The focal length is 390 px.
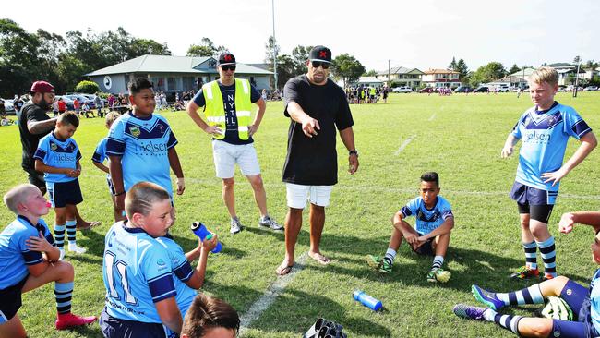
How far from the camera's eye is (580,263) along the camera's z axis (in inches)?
176

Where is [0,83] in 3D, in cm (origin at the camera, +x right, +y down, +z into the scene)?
(-3704, -1056, 4806)

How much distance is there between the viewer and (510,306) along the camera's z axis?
3646 mm

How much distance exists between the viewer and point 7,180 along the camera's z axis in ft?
30.6

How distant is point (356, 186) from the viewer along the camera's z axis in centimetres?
802

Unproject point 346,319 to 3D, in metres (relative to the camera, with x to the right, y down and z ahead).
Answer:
(0.42, 1.36, 3.51)

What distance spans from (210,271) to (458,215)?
3930mm

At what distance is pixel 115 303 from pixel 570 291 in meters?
3.40

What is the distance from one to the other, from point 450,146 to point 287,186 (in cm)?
887

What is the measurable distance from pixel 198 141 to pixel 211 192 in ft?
22.9

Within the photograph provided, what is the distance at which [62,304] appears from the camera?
3.47m

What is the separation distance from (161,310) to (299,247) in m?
3.06

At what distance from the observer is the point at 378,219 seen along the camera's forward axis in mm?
6133

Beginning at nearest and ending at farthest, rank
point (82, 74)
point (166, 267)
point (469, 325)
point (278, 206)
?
point (166, 267) < point (469, 325) < point (278, 206) < point (82, 74)

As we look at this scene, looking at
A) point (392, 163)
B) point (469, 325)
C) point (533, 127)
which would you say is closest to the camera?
point (469, 325)

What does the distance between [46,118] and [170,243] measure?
4.02 metres

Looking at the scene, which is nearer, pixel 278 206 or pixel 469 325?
pixel 469 325

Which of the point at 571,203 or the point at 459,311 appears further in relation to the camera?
the point at 571,203

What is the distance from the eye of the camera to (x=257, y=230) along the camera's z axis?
229 inches

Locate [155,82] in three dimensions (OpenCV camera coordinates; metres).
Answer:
(-19.51, -11.66, 52.50)

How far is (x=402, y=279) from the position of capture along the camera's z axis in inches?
167

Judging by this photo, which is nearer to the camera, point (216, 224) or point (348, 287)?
point (348, 287)

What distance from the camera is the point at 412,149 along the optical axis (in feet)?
38.5
